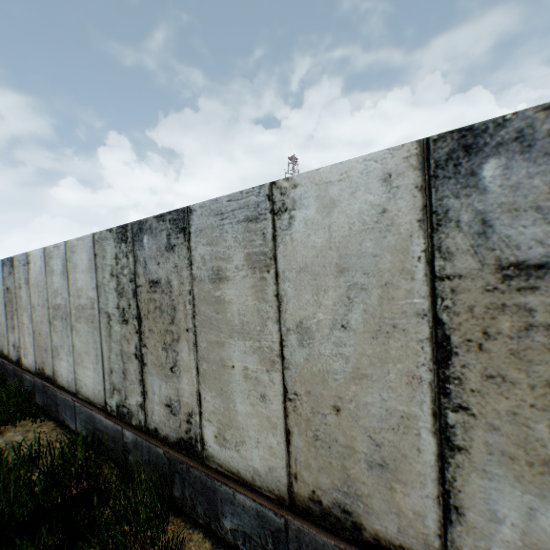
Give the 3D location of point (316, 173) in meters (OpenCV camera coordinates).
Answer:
(0.33, -0.80, 2.43)

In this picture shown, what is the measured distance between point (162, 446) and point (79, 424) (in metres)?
2.79

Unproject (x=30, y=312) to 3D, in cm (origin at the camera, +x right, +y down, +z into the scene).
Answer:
(-589, 89, 726)

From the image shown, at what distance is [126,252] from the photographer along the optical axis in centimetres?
431

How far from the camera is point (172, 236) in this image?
11.9ft

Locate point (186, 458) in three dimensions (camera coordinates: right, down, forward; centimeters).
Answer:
(-107, 222, 363)

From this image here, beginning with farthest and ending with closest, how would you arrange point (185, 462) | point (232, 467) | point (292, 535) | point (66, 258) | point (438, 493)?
point (66, 258), point (185, 462), point (232, 467), point (292, 535), point (438, 493)

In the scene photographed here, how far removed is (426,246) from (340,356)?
3.35 feet

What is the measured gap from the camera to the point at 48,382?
668 centimetres

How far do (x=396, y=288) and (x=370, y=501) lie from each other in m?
1.62

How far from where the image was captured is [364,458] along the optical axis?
229 centimetres

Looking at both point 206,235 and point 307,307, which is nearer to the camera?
point 307,307

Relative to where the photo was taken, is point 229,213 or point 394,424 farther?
point 229,213

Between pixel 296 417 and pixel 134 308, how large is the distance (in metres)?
2.79

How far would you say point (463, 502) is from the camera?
6.25ft

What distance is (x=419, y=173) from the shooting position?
1980mm

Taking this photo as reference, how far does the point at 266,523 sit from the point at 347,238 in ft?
9.09

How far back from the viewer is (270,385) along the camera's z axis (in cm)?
281

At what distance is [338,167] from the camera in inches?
91.1

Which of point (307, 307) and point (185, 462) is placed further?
point (185, 462)

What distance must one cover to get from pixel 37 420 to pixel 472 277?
8375 mm

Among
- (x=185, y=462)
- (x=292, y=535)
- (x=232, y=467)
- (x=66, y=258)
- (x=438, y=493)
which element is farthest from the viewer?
(x=66, y=258)

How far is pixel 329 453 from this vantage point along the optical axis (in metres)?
2.47
